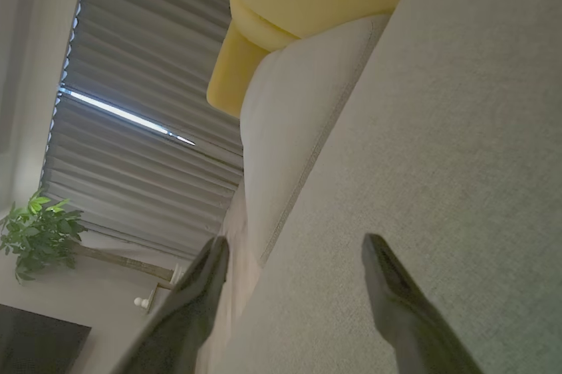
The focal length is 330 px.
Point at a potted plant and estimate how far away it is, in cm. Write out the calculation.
Pixel: (37, 232)
Edge pixels: (11, 254), (80, 213)
Span in pixels = √((80 − 11)² + (254 − 213)²) = 80 px
Actual span ≈ 70.3 cm
Distance from the camera = focal length × actual span / span in pixels = 330 × 70.3 / 80 = 290.0 cm
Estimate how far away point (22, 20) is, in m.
2.759
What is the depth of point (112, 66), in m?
3.233
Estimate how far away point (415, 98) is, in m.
0.251
